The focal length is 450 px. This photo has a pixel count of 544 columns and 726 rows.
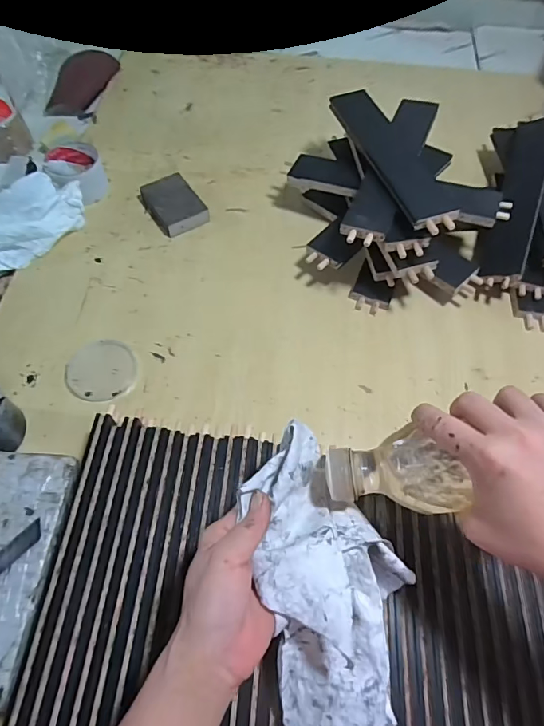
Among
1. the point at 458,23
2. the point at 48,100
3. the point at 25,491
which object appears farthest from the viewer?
the point at 458,23

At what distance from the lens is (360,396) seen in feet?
1.832

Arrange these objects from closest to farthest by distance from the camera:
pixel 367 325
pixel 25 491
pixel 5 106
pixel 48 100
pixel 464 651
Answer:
pixel 464 651 < pixel 25 491 < pixel 367 325 < pixel 5 106 < pixel 48 100

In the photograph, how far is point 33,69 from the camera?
826 millimetres

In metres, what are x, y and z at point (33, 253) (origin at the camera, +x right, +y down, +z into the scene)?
(-0.341, -0.157, 0.644)

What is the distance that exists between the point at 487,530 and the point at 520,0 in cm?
122.3

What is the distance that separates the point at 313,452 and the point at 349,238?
285 millimetres

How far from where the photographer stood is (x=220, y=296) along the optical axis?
2.080 ft

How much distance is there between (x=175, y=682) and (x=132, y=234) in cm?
58.7

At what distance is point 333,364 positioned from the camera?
0.584 meters

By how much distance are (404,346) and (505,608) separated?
0.310 metres

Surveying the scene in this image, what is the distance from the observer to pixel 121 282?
2.131 feet

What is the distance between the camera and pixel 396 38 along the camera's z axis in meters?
1.014

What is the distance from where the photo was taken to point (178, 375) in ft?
1.864

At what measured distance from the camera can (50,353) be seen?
0.588m

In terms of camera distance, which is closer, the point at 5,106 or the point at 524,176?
the point at 524,176

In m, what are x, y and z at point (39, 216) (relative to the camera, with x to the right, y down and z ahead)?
(-0.326, -0.205, 0.631)

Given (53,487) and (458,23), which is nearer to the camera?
(53,487)

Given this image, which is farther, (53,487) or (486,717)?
(53,487)

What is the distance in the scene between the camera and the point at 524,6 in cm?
99.9

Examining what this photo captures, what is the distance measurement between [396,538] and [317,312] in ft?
1.032

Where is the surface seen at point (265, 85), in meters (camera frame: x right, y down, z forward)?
(-0.013, -0.533, 0.864)

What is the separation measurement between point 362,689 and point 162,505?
0.227 m
